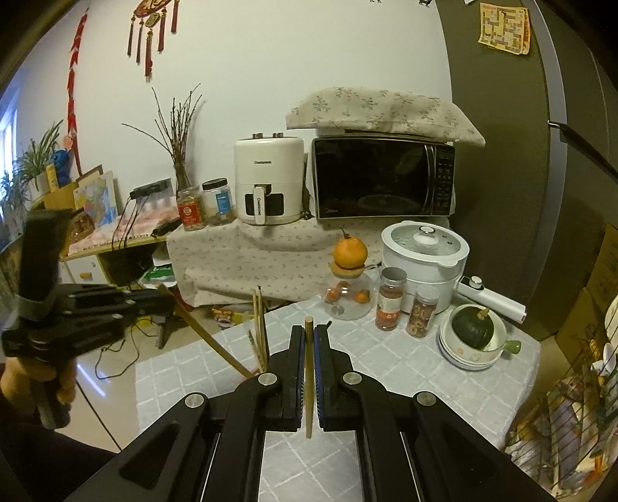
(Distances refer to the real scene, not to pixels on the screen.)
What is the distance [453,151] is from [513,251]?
37.2cm

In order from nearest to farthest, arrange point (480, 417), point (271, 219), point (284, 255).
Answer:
point (480, 417) < point (271, 219) < point (284, 255)

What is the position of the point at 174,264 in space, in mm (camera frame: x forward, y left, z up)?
(799, 518, 29)

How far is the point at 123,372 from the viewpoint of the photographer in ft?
2.332

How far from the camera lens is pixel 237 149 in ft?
2.199

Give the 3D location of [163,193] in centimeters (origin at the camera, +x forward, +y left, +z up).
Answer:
(94.6, 71.1, 37.8)

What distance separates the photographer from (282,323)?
1.944 ft

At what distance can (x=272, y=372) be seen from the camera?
0.090 meters

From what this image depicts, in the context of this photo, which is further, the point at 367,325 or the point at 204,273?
the point at 204,273

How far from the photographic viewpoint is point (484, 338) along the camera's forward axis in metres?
0.373

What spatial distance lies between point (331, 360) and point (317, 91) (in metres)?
0.646

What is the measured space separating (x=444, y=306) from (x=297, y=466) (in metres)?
0.500

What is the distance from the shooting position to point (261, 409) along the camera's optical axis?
68mm

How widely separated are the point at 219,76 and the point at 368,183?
781 millimetres

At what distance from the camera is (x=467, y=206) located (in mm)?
793

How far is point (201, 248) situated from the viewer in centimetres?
79.5

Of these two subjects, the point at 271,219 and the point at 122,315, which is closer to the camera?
the point at 122,315

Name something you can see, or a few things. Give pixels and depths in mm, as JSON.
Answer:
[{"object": "grey checked tablecloth", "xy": [386, 371], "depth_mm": 445}]
